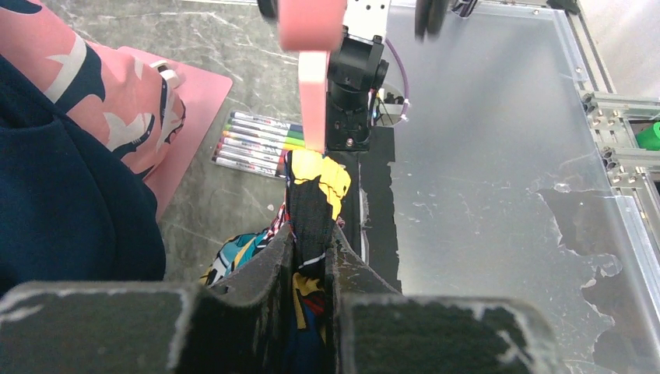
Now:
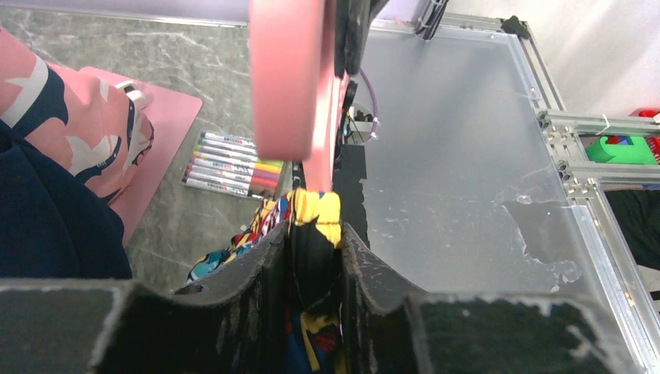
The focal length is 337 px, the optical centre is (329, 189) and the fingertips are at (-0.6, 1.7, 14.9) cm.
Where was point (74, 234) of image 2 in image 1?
[111, 208]
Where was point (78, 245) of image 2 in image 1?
[116, 218]
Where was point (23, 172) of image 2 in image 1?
[64, 146]
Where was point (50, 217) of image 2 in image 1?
[90, 190]
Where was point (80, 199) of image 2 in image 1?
[117, 175]
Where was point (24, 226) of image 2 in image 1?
[67, 197]
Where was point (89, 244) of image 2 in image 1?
[125, 217]
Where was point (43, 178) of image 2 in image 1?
[82, 153]
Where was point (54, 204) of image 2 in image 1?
[92, 177]
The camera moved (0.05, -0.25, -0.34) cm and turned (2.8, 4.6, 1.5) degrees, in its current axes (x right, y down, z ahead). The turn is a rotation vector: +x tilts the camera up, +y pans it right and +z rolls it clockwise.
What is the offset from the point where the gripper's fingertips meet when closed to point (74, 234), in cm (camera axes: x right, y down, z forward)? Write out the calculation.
In image 1: (111, 208)
Lens distortion: small
Without the rotation = (111, 208) rotated by (-2.8, -4.6, -1.5) degrees = (70, 233)
Shift in x = 70 - 74 = -4 px, too small to triangulate
Depth by eye: about 26.6 cm
Right of the camera: about -20.4 cm
Down from the camera: about 3.7 cm
Offset = (right, down, depth) - fingertips = (-20.4, 3.7, 26.6) - (-0.6, 1.7, 14.9) = (-19.8, 2.0, 11.7) cm
Between the fingers? no
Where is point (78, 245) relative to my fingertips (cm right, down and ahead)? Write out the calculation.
In image 1: (116, 218)
Lens distortion: small
Without the rotation = (116, 218) rotated by (-2.8, -4.6, -1.5) degrees = (76, 243)
Shift in x = 76 - 78 = -2 px, too small to triangulate
Depth by eye: about 27.5 cm
Right of the camera: about -20.7 cm
Down from the camera: about 4.7 cm
Offset = (right, down, depth) - fingertips = (-20.7, 4.7, 27.5) - (-0.6, 1.7, 14.9) = (-20.1, 3.0, 12.6) cm
Between the fingers? no
